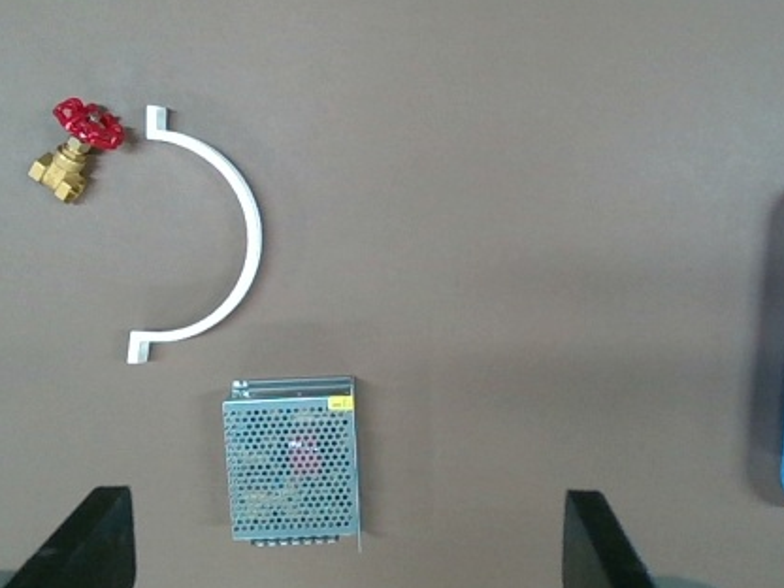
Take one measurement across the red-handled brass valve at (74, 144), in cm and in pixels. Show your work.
Actual span ~ 7.1 cm
Edges: (45, 184), (101, 108)
Span in the image = sqrt((101 - 45)**2 + (184 - 108)**2) = 94 px
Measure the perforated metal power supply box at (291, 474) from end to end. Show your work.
Actual span ~ 12.5 cm
Edges: (287, 380), (295, 544)
Span in the image = sqrt((295 - 287)**2 + (544 - 380)**2) = 164 px
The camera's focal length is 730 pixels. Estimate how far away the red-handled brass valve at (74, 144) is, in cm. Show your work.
Depth = focal length * actual span / span in the image = 730 * 7.1 / 94 = 55.1 cm
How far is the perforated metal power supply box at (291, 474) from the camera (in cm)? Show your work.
Depth = focal length * actual span / span in the image = 730 * 12.5 / 164 = 55.6 cm
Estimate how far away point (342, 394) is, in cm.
55.0
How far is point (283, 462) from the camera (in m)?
0.555
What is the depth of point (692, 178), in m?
0.577
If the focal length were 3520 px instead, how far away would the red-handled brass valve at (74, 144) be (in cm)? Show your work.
Depth = focal length * actual span / span in the image = 3520 * 7.1 / 94 = 265.9 cm
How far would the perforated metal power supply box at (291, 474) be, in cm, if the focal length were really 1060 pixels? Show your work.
Depth = focal length * actual span / span in the image = 1060 * 12.5 / 164 = 80.8 cm
